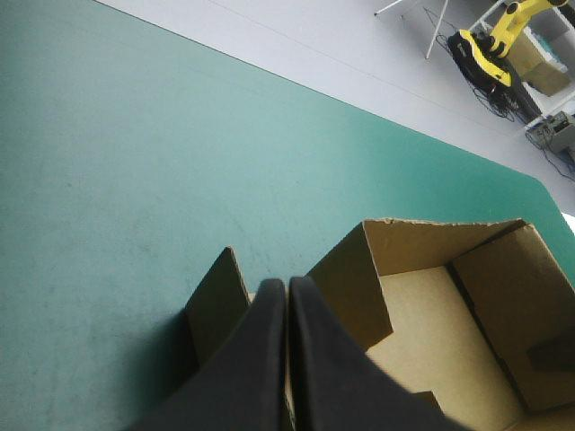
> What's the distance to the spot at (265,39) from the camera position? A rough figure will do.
~82 in.
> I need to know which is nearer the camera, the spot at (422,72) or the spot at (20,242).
The spot at (20,242).
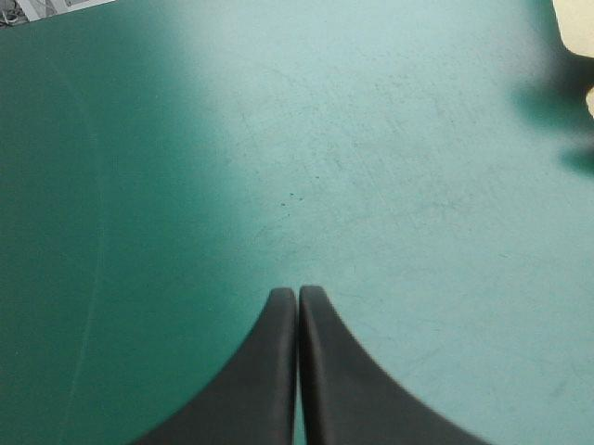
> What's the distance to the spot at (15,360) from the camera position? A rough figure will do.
~13 in.
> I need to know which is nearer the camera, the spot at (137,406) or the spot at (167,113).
The spot at (137,406).
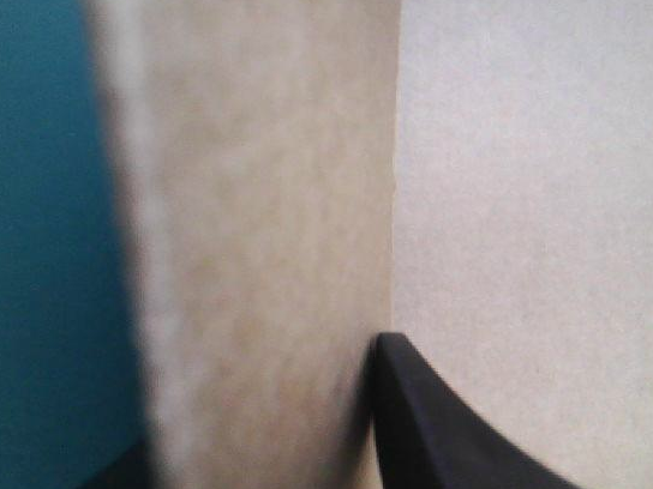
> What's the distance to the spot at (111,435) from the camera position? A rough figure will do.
~7 in.
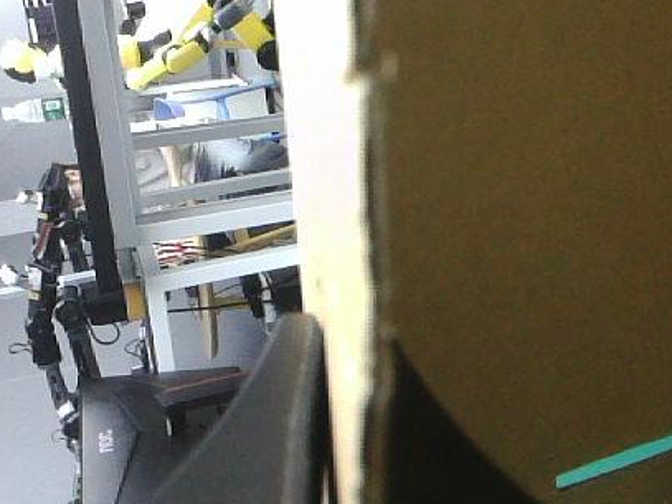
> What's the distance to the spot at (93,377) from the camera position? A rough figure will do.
~83 in.
